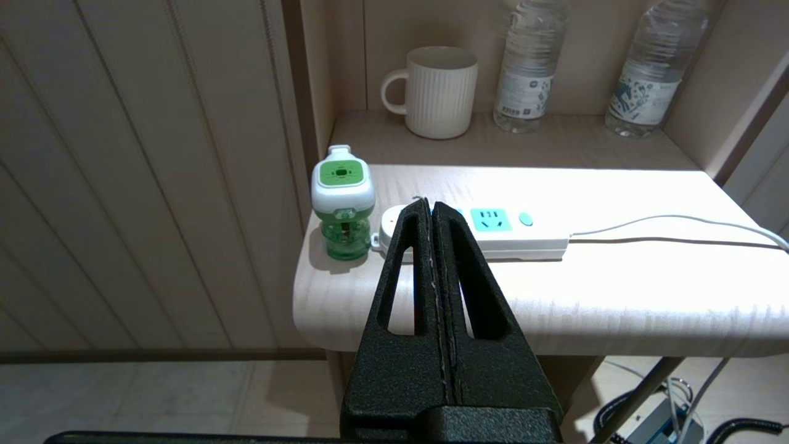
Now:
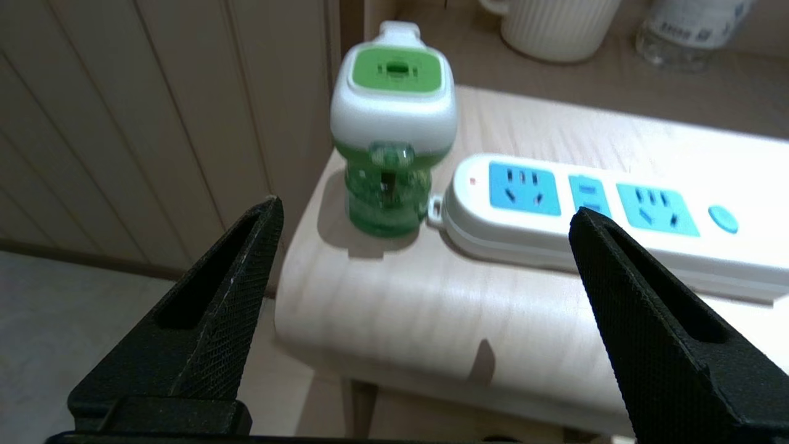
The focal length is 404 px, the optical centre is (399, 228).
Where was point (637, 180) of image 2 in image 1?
[483, 205]
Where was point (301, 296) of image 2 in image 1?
[307, 300]
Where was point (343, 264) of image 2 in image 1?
[327, 278]
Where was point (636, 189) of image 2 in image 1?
[480, 211]
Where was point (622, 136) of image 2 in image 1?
[484, 181]
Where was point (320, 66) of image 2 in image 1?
[283, 157]
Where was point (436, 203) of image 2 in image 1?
[375, 237]
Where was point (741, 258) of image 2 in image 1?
[532, 237]
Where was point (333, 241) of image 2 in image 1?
[320, 267]
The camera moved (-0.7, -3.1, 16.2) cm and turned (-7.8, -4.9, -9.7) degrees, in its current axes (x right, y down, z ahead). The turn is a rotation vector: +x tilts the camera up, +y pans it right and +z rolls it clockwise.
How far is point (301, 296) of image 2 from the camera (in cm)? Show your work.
Match in image 1: (307, 300)
Lens distortion: small
Corrected for the turn = (307, 300) rotated by (7.8, 4.9, 9.7) degrees = (338, 231)
Parallax in y = 231 - 296 = -65 px
Pixels from centre = 231 - 228 = 3 px
Depth = (focal length * move down - pixels from centre * move ahead) / parallax = (404 * (-3.1) - 3 * 16.2) / (-65) = (-1252.4 - 48.6) / (-65) = -1301 / (-65) = 20.0 cm
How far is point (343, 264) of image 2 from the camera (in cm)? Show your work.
Match in image 1: (327, 278)
Lens distortion: small
Corrected for the turn = (327, 278) rotated by (7.8, 4.9, 9.7) degrees = (360, 213)
Parallax in y = 213 - 264 = -51 px
Pixels from centre = 213 - 228 = -15 px
Depth = (focal length * move down - pixels from centre * move ahead) / parallax = (404 * (-3.1) - (-15) * 16.2) / (-51) = (-1252.4 - (-243)) / (-51) = -1009.4 / (-51) = 19.8 cm
